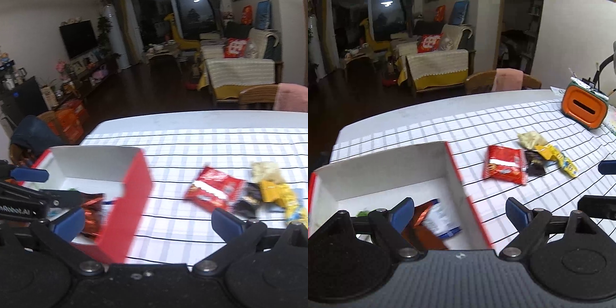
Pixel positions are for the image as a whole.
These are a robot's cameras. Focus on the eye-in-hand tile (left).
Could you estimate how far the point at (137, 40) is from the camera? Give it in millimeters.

About 4314 mm

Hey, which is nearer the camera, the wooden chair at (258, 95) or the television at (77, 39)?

The wooden chair

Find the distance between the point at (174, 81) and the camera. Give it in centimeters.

About 300.8 cm

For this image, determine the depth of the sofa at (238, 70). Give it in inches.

About 66.7 in

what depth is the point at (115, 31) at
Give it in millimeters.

About 3927 mm

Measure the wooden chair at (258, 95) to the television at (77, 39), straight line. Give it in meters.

About 3.670 m

